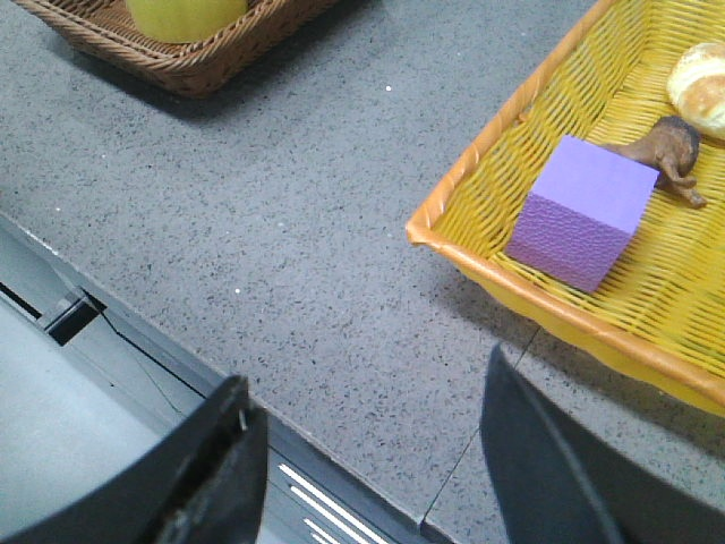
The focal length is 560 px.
Find the gripper displacement, left-right and up-down in the camera view, that aligns it with the bread roll near [696, 84]. Answer in a sentence.
The in-plane displacement between the gripper axis and the bread roll near [696, 84] amounts to 0.247 m to the right and 0.045 m up.
What's the range from the camera to the purple block near [585, 204]? Answer in a sentence.
The camera depth at the purple block near [585, 204] is 0.313 m.
The purple block near [585, 204], relative to the gripper: left side or right side? Answer in a sentence.
Compared with the jaws, the purple block near [585, 204] is off to the right.
The yellow basket near [653, 322] is to the right of the end effector, true?
yes
How far past the fingertips, in the pointing direction, is the yellow basket near [653, 322]? Answer in a sentence.
Only counting the approach direction, the yellow basket near [653, 322] is forward of the fingertip plane by 0.208 m.
Along the tool's pointing axis, how far past the tip is the bread roll near [696, 84]? Answer in a sentence.
The approach-axis offset between the TCP and the bread roll near [696, 84] is 0.345 m.
